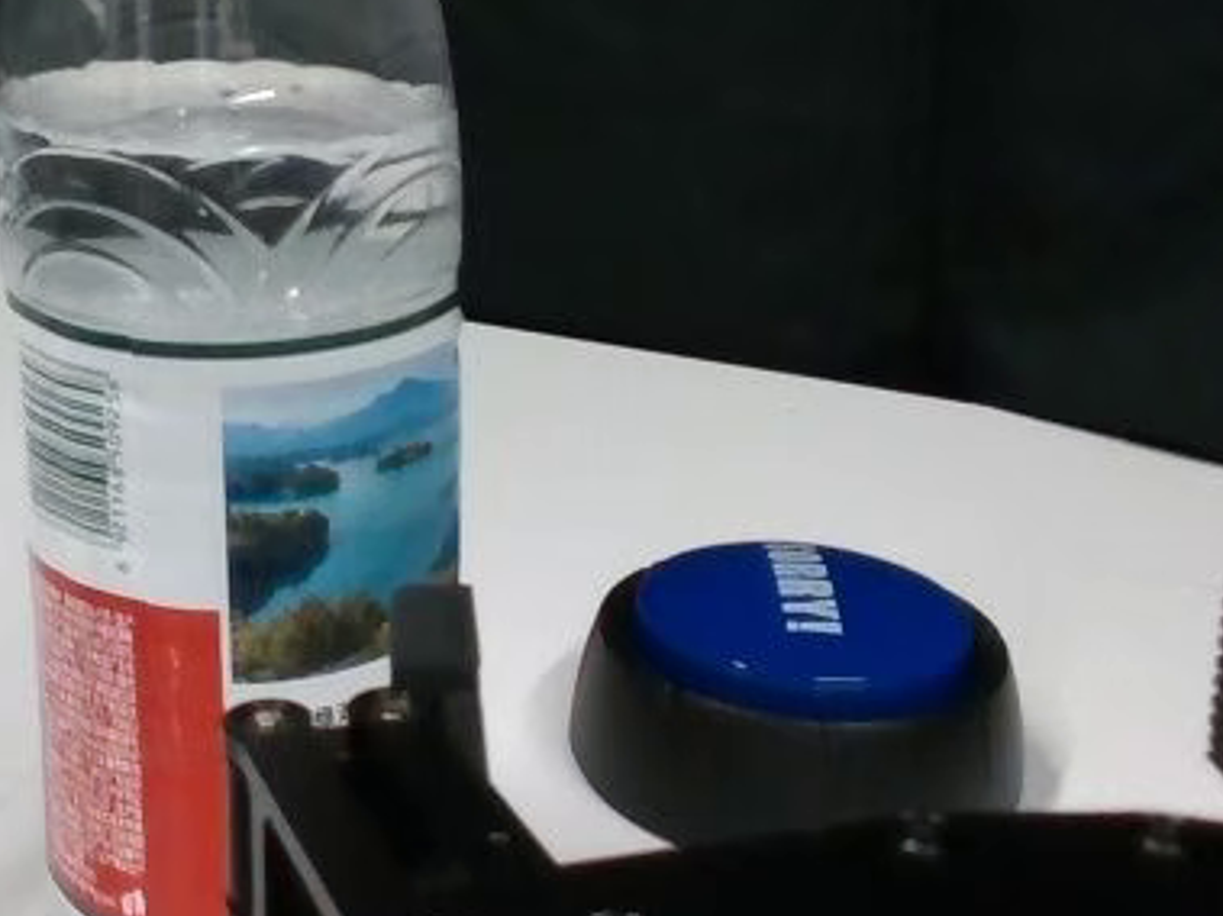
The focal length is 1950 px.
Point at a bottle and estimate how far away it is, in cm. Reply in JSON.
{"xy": [221, 111], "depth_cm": 23.5}
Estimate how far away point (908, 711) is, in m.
0.352
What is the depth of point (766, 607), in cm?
37.9
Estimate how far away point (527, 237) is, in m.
0.656
